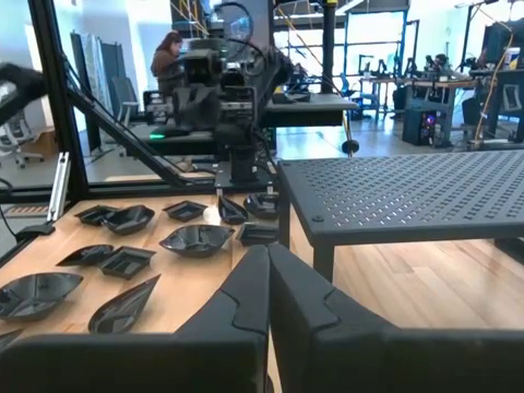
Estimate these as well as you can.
how much do i slide the jaws over and up or down so they're lined up on the leaf-shaped plate seen at <26, 299>
Report lengths in metres. Reply in plain English.
Answer: The planar move that aligns the end effector with the leaf-shaped plate seen at <26, 299> is 0.244 meters left and 0.188 meters down.
How far must the jaws travel forward to reach the level of the square mini plate seen at <129, 260>, in metres? Reply in plain English.
Answer: The square mini plate seen at <129, 260> lies ahead of the gripper tips, along the gripper axis, by 0.331 meters.
How deep is the glossy black teardrop plate seen at <114, 318> relative to the fingertips, in the gripper's pointing direction, in metres? Reply in plain English.
Answer: The gripper's remaining advance to be level with the glossy black teardrop plate seen at <114, 318> is 0.203 meters.
Need to align with the square mini plate seen at <129, 260>: what's my horizontal and vertical correction, in metres? Reply in plain English.
Answer: Before approaching the square mini plate seen at <129, 260>, the arm must first move 0.156 meters left and 0.196 meters down.
Test item: indicate whether the glossy black teardrop plate seen at <114, 318> is located left or right of the gripper. Reply in plain English.
Answer: To grasp the glossy black teardrop plate seen at <114, 318>, the jaws have to slide left.
Please estimate how far the leaf-shaped plate seen at <26, 299> lies ahead of the gripper tips along its pointing axis. Report lengths in metres. Reply in plain English.
Answer: The gripper's remaining advance to be level with the leaf-shaped plate seen at <26, 299> is 0.233 meters.
In the picture from the camera on the wrist, what's the up/down difference between the glossy black teardrop plate seen at <114, 318> and the gripper's direction line, in metres? Reply in plain English.
Answer: The gripper's vertical error to the glossy black teardrop plate seen at <114, 318>, expressed in its own frame, is 0.189 meters down.
